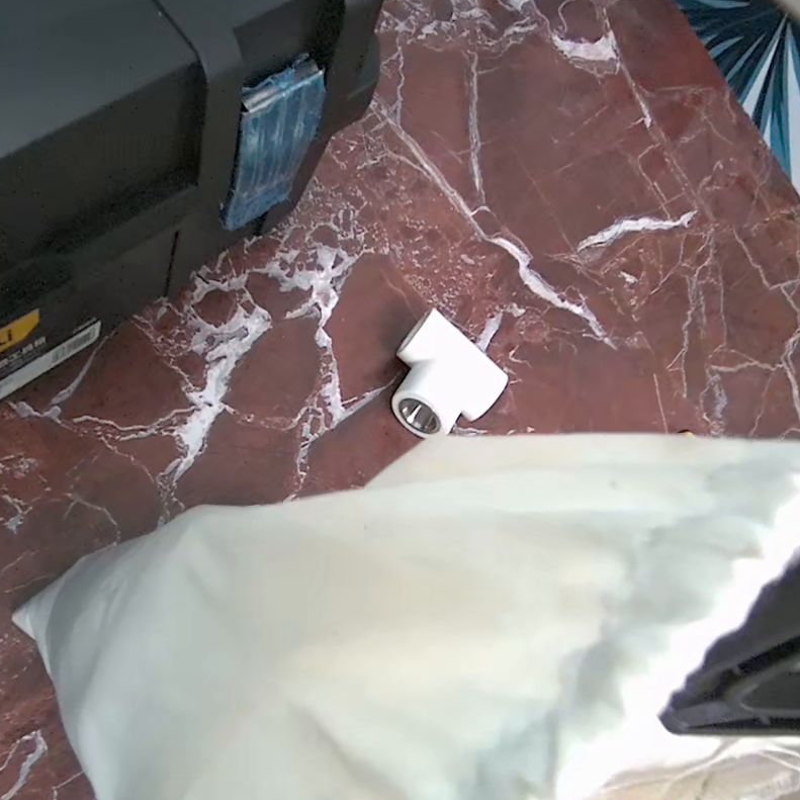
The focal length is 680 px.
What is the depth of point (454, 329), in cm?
40.8
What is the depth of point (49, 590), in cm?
32.0
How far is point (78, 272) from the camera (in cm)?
27.2
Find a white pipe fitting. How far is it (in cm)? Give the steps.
Pixel: (456, 382)
Opposite edges: (402, 423), (474, 343)
Apparent span = √((474 - 402)² + (423 - 343)²) = 108 px
True span ≈ 6.1 cm
Depth = focal length × true span / apparent span = 680 × 6.1 / 108 = 38.4 cm
